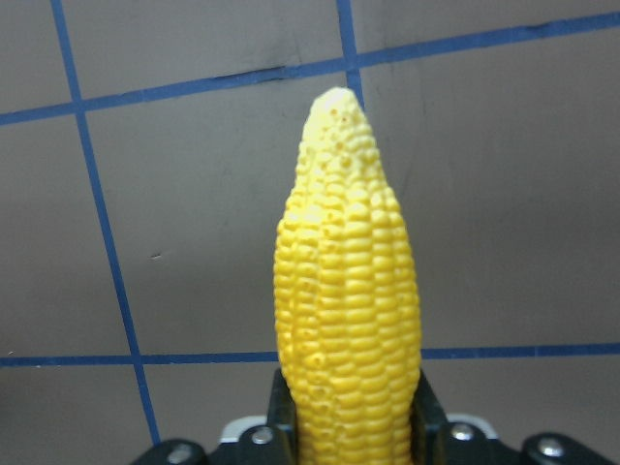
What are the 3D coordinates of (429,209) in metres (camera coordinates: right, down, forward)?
(0.090, -0.017, 0.348)

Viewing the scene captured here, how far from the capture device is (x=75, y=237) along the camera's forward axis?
0.418 m

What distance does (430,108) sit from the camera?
0.332 meters

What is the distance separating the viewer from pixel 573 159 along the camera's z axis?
0.320 m

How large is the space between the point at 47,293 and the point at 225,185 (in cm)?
22.0

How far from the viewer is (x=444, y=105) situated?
329 millimetres

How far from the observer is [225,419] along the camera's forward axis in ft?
1.414

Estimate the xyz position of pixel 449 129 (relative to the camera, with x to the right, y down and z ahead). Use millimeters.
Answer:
(100, -76, 332)

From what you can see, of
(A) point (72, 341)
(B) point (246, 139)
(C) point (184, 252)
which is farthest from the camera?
(A) point (72, 341)

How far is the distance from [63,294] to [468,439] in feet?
1.413

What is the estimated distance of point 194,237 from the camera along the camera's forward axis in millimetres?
394

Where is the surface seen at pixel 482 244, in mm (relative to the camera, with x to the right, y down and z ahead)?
(130, 10, 346)

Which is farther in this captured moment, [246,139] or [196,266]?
[196,266]

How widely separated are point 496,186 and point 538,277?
0.078 meters

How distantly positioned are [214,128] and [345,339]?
285mm

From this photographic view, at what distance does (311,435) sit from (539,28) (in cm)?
30.8

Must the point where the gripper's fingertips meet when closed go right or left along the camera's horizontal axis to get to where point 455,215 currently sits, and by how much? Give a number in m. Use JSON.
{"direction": "right", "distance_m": 0.097}

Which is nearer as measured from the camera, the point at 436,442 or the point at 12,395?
the point at 436,442

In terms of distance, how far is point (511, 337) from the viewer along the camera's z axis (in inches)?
14.11

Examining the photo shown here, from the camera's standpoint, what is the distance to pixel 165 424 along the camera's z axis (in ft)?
1.464

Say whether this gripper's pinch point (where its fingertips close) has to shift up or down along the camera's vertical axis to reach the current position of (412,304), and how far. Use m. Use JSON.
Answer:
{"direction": "up", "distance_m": 0.037}

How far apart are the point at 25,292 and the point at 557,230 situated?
1.589 feet

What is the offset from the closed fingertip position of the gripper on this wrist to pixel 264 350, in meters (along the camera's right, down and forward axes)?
(-0.056, 0.049, 0.245)

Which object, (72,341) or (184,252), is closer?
(184,252)

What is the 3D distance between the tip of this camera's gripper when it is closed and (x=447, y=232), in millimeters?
218

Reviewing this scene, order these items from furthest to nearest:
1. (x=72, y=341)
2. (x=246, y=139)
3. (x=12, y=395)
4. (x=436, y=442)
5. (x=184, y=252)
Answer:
1. (x=12, y=395)
2. (x=72, y=341)
3. (x=184, y=252)
4. (x=246, y=139)
5. (x=436, y=442)

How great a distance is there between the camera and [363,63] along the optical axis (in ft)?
1.094
